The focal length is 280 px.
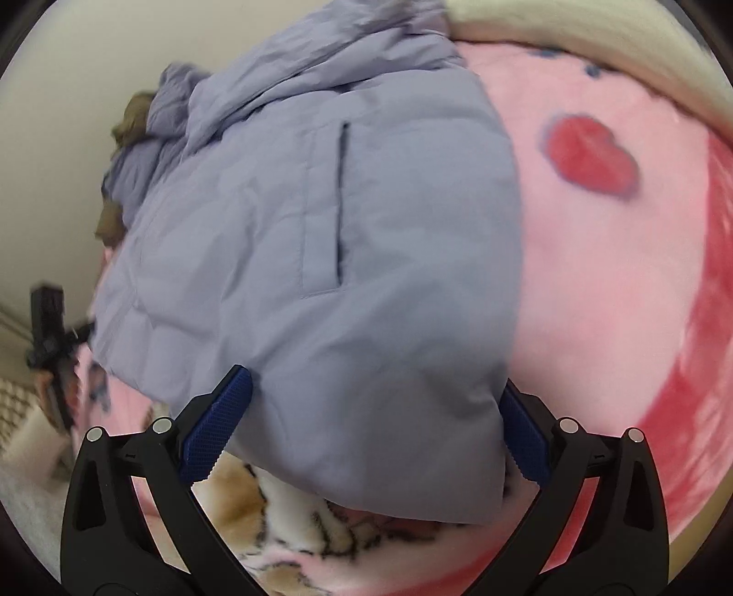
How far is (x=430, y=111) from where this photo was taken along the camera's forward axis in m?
0.148

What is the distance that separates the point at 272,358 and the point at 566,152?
0.194 m

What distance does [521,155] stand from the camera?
0.133 m

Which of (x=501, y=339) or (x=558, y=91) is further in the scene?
(x=558, y=91)

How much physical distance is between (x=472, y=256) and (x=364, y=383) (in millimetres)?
68

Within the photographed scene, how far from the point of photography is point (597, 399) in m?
0.076

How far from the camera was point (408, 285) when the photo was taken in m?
0.114

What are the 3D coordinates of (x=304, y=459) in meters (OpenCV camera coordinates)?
(-0.026, 0.070, 0.101)

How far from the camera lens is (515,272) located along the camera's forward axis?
10.9cm

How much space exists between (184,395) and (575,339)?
0.680 feet

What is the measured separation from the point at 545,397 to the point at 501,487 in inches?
1.58

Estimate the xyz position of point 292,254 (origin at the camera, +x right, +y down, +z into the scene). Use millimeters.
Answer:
(-37, -19, 140)

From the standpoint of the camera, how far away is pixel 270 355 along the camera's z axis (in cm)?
12.2

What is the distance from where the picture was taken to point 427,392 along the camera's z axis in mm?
98

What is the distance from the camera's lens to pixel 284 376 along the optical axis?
117 millimetres

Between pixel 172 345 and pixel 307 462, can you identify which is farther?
pixel 172 345

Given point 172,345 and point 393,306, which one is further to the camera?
point 172,345

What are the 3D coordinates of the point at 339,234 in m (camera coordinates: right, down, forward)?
(-0.013, -0.029, 0.138)

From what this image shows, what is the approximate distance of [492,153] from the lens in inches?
5.06

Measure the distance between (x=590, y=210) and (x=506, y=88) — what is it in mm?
141

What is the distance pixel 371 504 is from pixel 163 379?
0.156 m
